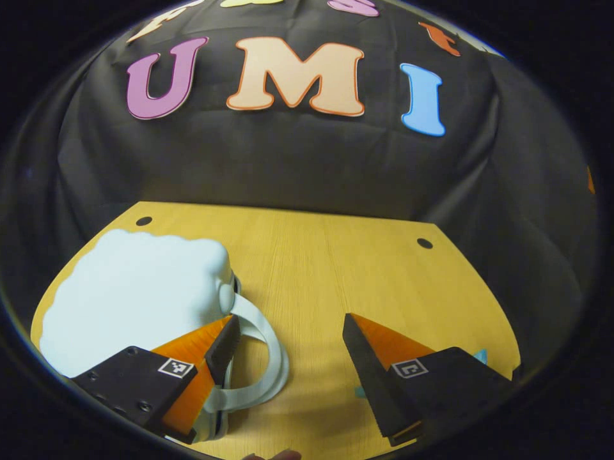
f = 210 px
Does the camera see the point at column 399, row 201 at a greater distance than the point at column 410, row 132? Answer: Yes
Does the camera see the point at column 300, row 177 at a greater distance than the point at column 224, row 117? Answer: Yes
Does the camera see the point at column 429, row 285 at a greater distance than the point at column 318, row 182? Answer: No
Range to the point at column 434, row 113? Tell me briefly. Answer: Looks like 432 mm.
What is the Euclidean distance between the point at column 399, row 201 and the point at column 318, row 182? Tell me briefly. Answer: Roughly 276 mm.
